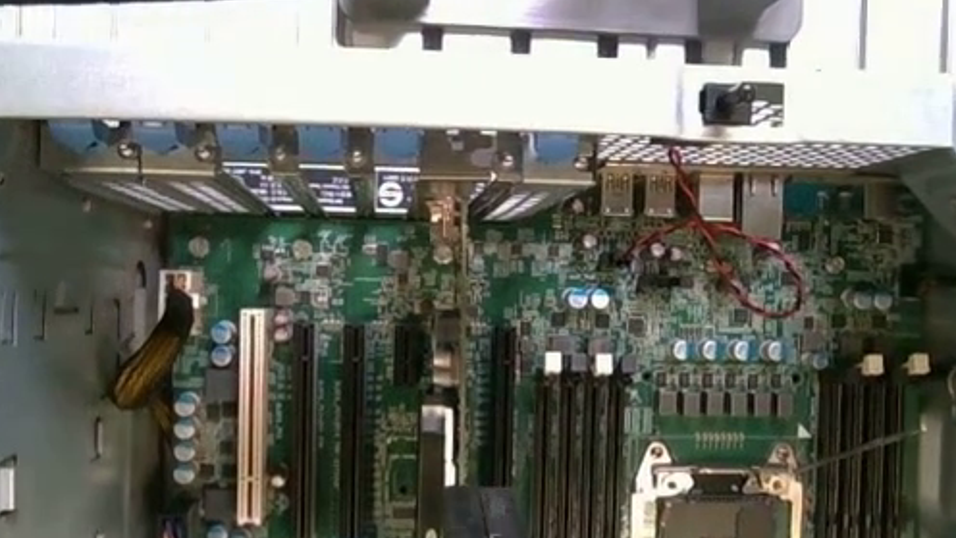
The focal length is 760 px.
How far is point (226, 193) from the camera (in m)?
0.25
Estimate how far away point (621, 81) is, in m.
0.17
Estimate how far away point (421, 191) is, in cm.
23.5
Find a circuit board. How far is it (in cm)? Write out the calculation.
Location: (538, 303)
Edges: (178, 410), (892, 370)
Span in the image = sqrt((892 - 178)^2 + (410 - 370)^2) = 715 px
Real span: about 29.7 cm
Depth = focal length * real span / span in the image = 760 * 29.7 / 715 = 31.6 cm
